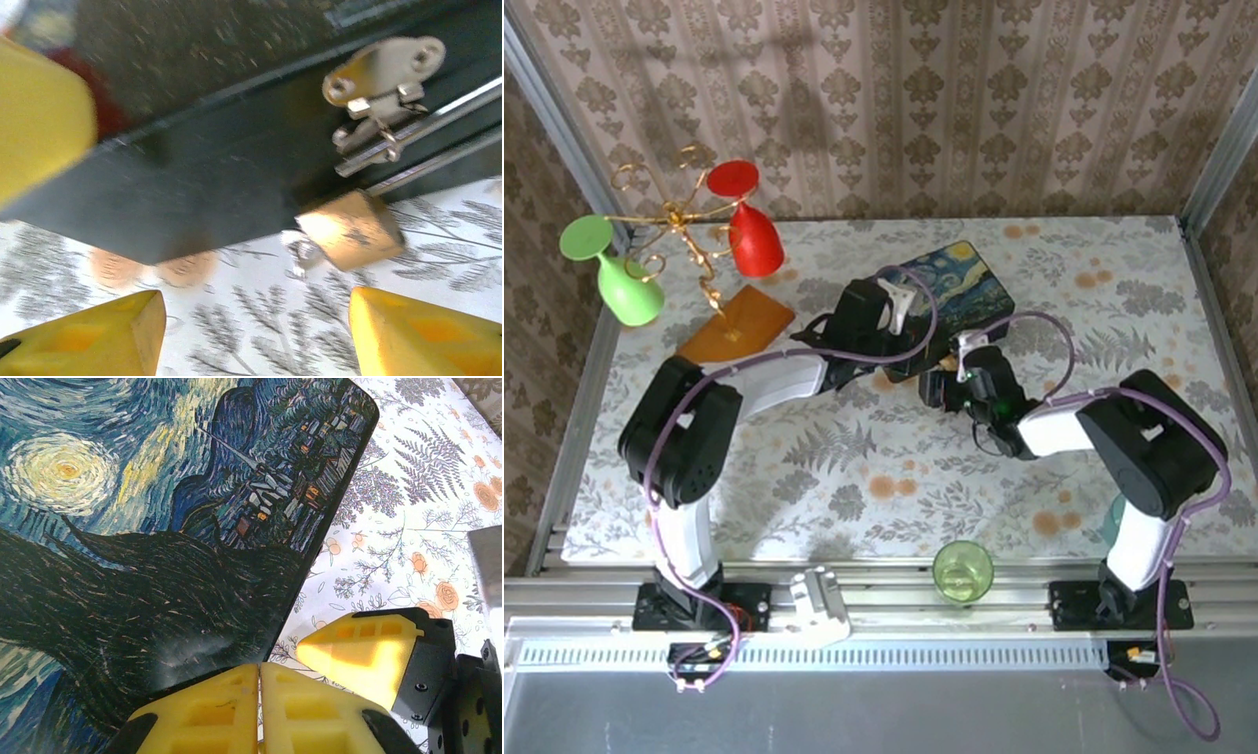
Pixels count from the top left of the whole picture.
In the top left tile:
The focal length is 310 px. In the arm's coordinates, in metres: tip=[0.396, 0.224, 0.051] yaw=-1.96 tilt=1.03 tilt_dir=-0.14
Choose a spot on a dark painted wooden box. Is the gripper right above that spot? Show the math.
Dark painted wooden box: pixel (197, 172)
Spot straight below the gripper: (289, 318)
Error right in the picture ≈ -0.004 m
Error up in the picture ≈ 0.031 m
Picture right, in the arm's axes = (cos(yaw), sin(yaw)) = (cos(-1.96), sin(-1.96)) = (-0.379, -0.925)
Picture up, in the arm's axes = (-sin(yaw), cos(yaw)) = (0.925, -0.379)
Move = error right * picture right + error up * picture up = -0.004 * (-0.379, -0.925) + 0.031 * (0.925, -0.379) = (0.030, -0.008) m
Goal = tip + move = (0.396, 0.224) + (0.030, -0.008) = (0.426, 0.216) m
Distance to move = sqrt(0.030^2 + (-0.008)^2) = 0.031 m
Lined up (within 0.02 m)? 0.031 >= 0.02, so no
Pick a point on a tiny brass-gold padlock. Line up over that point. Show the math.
Tiny brass-gold padlock: pixel (351, 231)
Spot straight below the gripper: (289, 318)
Error right in the picture ≈ 0.031 m
Error up in the picture ≈ 0.022 m
Picture right, in the arm's axes = (cos(yaw), sin(yaw)) = (cos(-1.96), sin(-1.96)) = (-0.379, -0.925)
Picture up, in the arm's axes = (-sin(yaw), cos(yaw)) = (0.925, -0.379)
Move = error right * picture right + error up * picture up = 0.031 * (-0.379, -0.925) + 0.022 * (0.925, -0.379) = (0.009, -0.037) m
Goal = tip + move = (0.396, 0.224) + (0.009, -0.037) = (0.405, 0.187) m
Distance to move = sqrt(0.009^2 + (-0.037)^2) = 0.038 m
Already lined up (within 0.02 m)? 0.038 >= 0.02, so no
